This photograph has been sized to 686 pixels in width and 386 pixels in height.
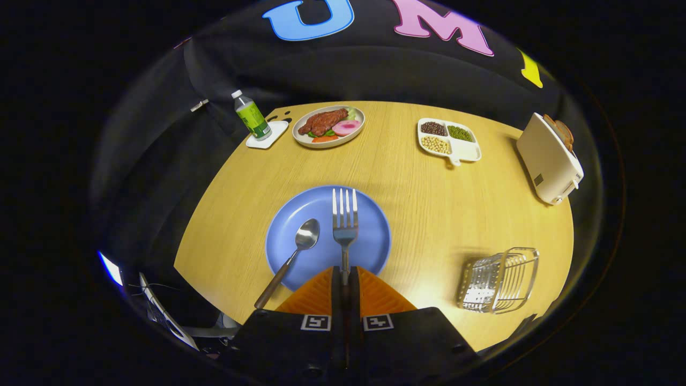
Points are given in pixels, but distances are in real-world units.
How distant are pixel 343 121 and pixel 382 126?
112mm

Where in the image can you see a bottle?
(251,115)

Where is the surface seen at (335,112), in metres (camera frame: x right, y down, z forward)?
(-0.036, -0.298, 0.464)

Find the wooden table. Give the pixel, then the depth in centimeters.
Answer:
(418,193), 30.8 centimeters

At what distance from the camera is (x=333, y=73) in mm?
475

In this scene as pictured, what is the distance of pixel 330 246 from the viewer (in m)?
0.272

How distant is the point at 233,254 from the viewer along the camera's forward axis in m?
0.295

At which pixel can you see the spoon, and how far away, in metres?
(302, 244), 0.273 metres

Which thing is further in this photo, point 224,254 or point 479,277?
point 224,254

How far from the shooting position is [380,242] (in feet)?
0.833

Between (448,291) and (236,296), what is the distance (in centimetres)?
37.9

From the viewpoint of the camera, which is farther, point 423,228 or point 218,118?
point 218,118

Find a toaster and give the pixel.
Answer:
(549,158)

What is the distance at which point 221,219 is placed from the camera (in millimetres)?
351

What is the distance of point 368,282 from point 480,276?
19.1 cm

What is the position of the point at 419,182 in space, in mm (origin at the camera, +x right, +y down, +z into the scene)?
(140, -39, 321)

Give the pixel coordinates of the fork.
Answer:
[344,222]

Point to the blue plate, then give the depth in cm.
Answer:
[370,241], 26.2 cm

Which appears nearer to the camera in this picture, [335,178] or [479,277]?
[479,277]

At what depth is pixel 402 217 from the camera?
28.7cm

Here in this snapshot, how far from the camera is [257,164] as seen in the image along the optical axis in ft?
1.426

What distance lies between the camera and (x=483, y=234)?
0.776 feet

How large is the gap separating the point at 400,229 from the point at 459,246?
0.355 ft
